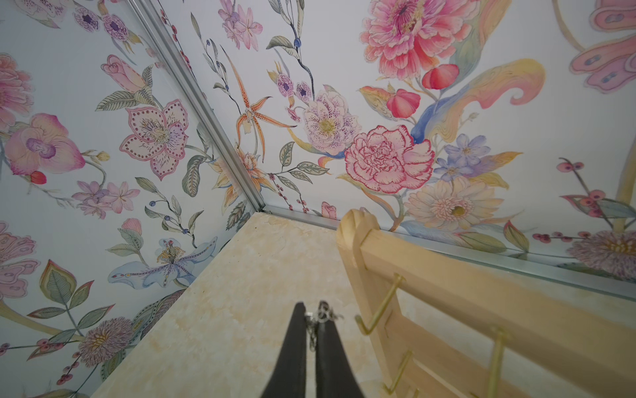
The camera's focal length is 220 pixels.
### Of pixel column 237, row 170 and pixel column 72, row 308, which has the smaller depth?
Pixel column 72, row 308

### If I'm looking through this camera, how far away is pixel column 74, row 18?
0.402 m

### depth of pixel column 517, row 232
0.332 m

### i need the depth for pixel column 495, row 143
0.281 m

### From the camera, how far is pixel column 176, row 204?
0.567 m

### Compute the norm of the vector from pixel column 237, row 170 to pixel column 517, row 232.
0.634 m

### What's the depth of pixel column 234, row 114 in this frame?
0.544 m

### Give an estimate of the distance between pixel column 495, row 143 and pixel column 176, row 204.
0.649 m

